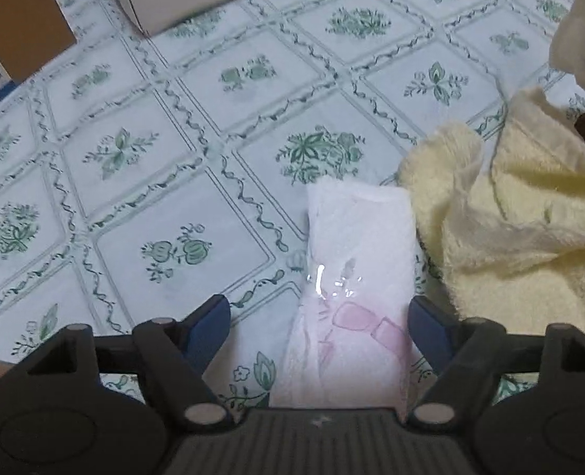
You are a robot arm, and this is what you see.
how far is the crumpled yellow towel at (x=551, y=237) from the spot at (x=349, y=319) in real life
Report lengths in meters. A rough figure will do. 0.10
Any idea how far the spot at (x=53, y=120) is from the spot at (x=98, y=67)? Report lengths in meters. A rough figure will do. 0.06
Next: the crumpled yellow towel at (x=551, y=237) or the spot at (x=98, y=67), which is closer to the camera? crumpled yellow towel at (x=551, y=237)
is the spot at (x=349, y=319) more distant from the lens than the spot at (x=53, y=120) no
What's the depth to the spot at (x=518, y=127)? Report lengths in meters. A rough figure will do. 0.20
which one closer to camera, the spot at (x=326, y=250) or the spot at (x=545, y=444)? spot at (x=545, y=444)
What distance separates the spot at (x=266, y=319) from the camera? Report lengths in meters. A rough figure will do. 0.19
